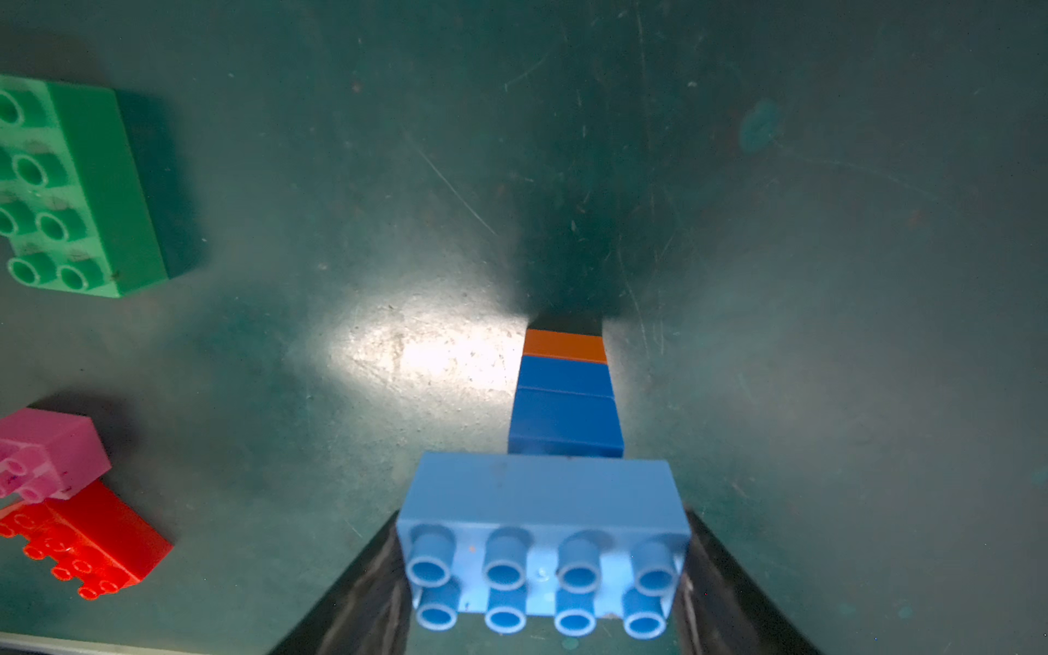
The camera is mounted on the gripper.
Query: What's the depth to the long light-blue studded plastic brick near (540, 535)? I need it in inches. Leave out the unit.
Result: 3.2
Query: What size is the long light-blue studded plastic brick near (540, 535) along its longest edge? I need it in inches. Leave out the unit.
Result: 2.5
